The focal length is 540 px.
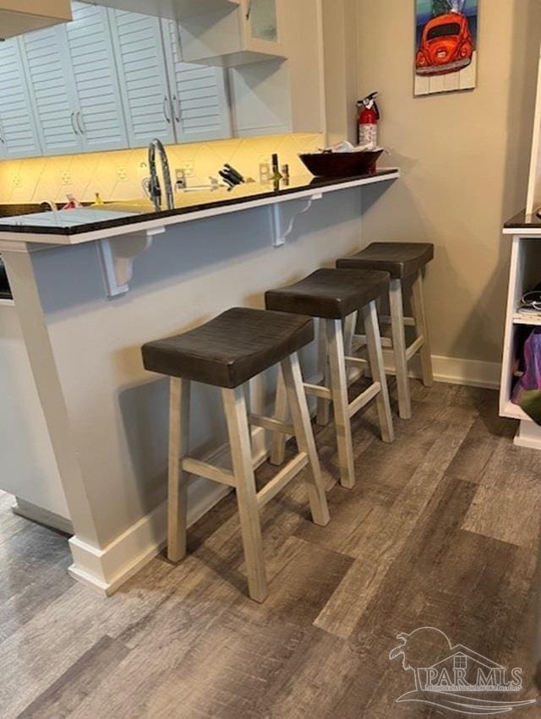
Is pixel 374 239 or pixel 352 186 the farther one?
pixel 374 239

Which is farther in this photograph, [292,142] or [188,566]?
[292,142]

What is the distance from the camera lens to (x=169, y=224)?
142 cm

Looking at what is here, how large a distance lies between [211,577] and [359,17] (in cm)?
257

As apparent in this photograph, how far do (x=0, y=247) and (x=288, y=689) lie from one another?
51.3 inches

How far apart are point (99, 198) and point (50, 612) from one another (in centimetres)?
309

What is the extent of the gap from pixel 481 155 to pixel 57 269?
2007 mm

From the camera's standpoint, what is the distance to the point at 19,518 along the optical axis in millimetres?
2064

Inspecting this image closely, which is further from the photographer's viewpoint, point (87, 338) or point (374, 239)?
point (374, 239)

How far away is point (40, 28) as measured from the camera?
196 cm

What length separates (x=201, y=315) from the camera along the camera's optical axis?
190 centimetres

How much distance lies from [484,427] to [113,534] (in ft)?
5.44

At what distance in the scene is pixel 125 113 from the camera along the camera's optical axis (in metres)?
3.24

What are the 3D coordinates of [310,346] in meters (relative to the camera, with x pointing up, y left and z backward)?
(0.06, -0.20, -2.69)

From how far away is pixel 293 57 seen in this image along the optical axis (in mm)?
2453

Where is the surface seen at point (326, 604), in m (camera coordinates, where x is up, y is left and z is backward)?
(-0.71, -0.16, -1.54)

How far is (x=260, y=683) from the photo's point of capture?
4.37ft

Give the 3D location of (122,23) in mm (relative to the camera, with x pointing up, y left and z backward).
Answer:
(1895, 835, -3014)

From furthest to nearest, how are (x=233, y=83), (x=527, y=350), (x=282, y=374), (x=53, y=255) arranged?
1. (x=233, y=83)
2. (x=527, y=350)
3. (x=282, y=374)
4. (x=53, y=255)

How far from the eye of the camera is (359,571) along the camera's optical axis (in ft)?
5.44

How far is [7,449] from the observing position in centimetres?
182

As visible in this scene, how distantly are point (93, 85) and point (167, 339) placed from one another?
2.51 meters

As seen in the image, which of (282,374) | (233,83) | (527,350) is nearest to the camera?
(282,374)
